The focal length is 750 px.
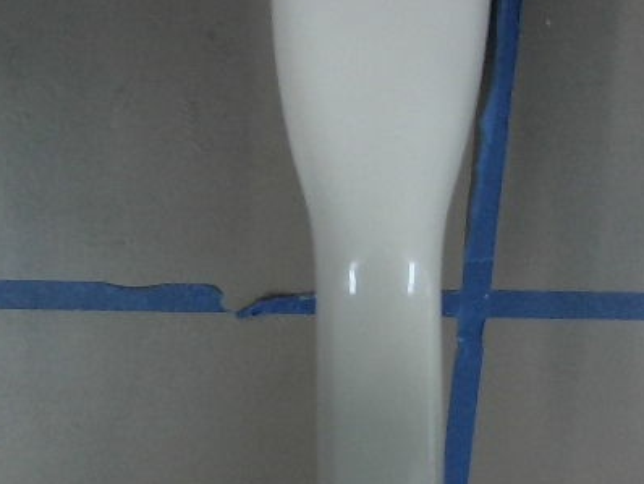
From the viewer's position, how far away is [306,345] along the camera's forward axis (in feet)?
0.82

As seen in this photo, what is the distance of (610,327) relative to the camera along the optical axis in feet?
0.83

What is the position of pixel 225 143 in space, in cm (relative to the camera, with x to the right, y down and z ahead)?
(-2.9, -3.0, 23.0)

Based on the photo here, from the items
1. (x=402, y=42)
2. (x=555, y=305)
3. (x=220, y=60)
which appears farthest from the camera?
(x=555, y=305)

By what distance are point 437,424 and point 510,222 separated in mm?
108

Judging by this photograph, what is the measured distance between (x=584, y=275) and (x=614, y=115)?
0.05m

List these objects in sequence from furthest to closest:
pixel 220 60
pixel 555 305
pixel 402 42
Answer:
1. pixel 555 305
2. pixel 220 60
3. pixel 402 42

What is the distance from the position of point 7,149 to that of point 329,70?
129 millimetres

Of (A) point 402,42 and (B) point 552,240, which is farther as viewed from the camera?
(B) point 552,240

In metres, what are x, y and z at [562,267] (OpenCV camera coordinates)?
(0.079, 0.009, 0.245)

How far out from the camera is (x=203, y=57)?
0.22m

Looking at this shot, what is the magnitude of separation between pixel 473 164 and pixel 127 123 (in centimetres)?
10.7

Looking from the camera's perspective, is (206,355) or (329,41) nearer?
(329,41)

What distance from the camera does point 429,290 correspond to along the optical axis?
0.483 ft

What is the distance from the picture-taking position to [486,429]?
26.1cm

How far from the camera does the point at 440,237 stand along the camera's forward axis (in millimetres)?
152

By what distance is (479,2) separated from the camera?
0.15m

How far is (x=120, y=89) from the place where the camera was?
0.736ft

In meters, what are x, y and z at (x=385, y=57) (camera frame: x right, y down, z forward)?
(0.012, -0.034, 0.140)

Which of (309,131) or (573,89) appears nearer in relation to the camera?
(309,131)

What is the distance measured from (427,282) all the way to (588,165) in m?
0.11

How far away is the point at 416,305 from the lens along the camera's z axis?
145mm

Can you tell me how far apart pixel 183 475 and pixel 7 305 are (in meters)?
0.08
